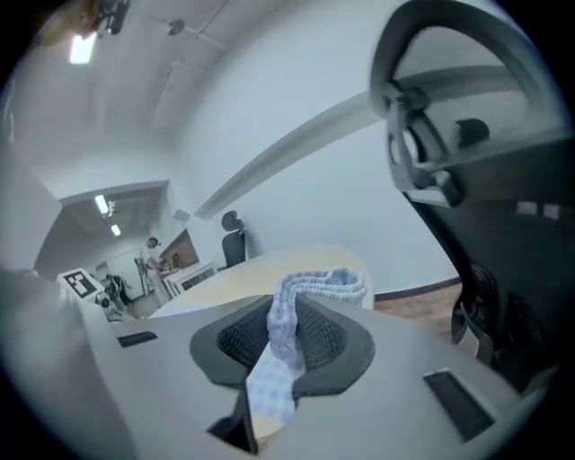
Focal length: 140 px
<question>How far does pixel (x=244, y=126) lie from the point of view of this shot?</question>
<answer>100.3 cm</answer>
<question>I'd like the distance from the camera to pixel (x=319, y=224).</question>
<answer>106.0 cm</answer>
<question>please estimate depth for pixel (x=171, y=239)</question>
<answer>282.7 cm</answer>
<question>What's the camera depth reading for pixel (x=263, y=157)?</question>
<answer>107.6 cm</answer>
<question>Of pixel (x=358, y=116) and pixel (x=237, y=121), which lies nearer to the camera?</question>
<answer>pixel (x=358, y=116)</answer>
